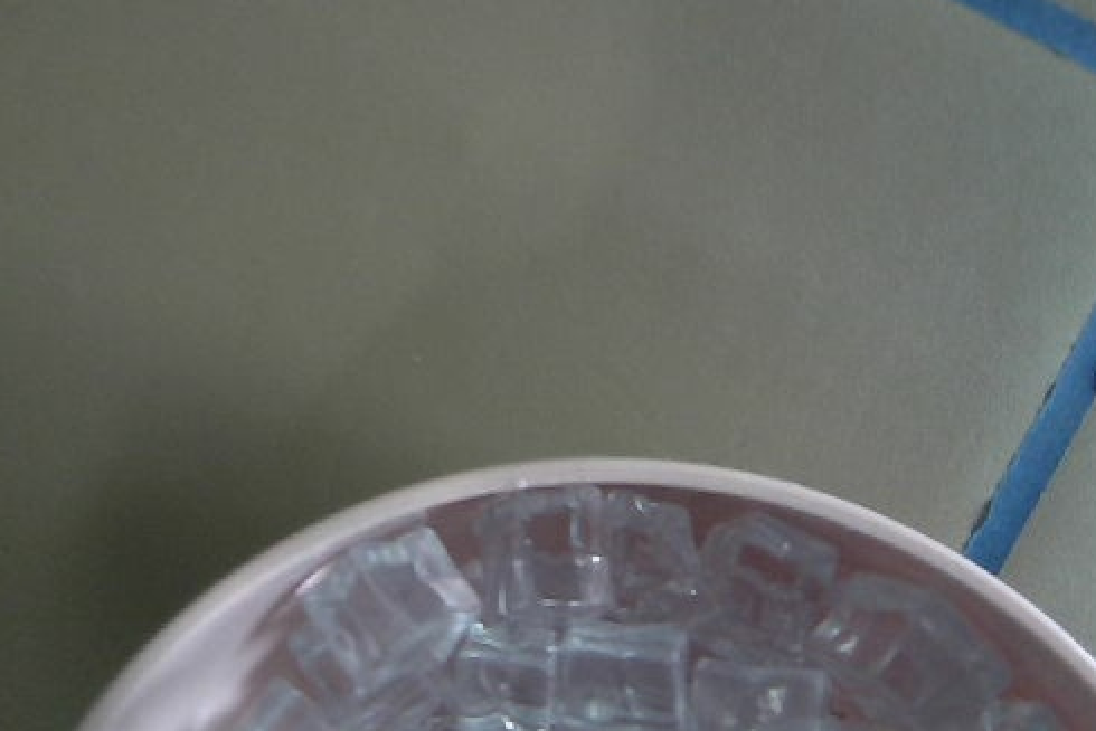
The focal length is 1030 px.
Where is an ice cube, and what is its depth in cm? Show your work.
Pixel: (546, 566)
Edge pixels: (485, 562), (601, 551)
Apparent size = sqrt((601 - 485)^2 + (562 - 551)^2) = 117 px
Real size: about 2.3 cm
Depth = focal length * real size / apparent size = 1030 * 2.3 / 117 = 20.2 cm
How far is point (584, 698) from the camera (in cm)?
19.9
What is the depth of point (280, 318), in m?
0.258
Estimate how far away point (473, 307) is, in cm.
25.6
